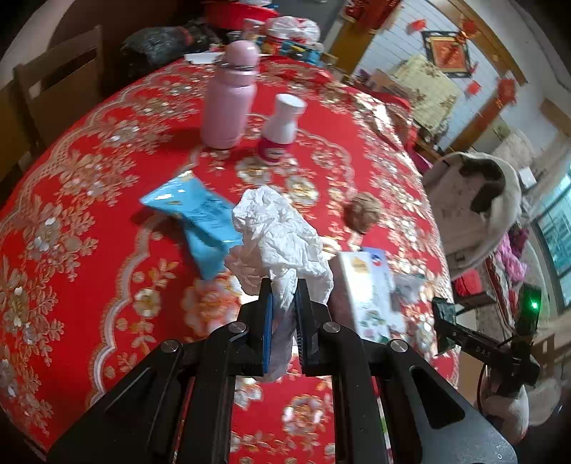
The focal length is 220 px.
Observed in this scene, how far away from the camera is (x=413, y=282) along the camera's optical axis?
0.802 feet

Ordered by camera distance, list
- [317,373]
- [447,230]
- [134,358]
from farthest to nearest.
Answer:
[447,230]
[134,358]
[317,373]

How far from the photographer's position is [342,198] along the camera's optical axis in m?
0.357

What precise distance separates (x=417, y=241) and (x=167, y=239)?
1.400ft

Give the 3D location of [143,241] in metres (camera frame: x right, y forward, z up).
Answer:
(-0.151, 0.207, -0.008)

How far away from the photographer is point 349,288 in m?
0.220

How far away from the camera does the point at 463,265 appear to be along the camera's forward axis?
0.657 metres

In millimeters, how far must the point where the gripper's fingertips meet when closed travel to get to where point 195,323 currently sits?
111

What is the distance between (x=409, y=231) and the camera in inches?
15.15

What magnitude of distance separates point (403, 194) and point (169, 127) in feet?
1.666

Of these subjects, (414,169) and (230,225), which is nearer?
(230,225)

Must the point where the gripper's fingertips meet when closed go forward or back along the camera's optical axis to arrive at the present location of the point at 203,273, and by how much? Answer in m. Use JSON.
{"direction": "forward", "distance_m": 0.072}

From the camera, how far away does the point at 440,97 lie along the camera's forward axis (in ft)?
5.938

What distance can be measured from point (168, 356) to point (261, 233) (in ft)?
0.265

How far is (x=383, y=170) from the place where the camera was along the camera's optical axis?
18.88 inches

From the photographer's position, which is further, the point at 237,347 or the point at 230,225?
the point at 230,225

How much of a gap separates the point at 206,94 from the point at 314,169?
220mm

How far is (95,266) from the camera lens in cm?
17.0

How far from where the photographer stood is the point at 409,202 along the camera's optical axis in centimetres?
44.7

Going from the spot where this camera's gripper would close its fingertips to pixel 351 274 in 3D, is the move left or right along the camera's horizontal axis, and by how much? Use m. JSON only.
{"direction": "right", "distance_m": 0.075}

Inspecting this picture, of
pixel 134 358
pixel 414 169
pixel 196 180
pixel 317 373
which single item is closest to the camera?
pixel 317 373

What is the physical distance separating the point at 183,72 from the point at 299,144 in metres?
0.419

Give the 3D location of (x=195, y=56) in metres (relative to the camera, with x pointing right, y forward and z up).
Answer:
(-0.299, 0.529, 0.607)

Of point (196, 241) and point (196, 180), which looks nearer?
point (196, 241)

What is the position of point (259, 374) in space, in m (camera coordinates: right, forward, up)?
(-0.007, 0.062, -0.046)

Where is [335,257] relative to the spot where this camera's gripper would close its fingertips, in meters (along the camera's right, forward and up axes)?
(0.060, 0.113, 0.008)

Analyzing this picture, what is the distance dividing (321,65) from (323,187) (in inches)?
30.71
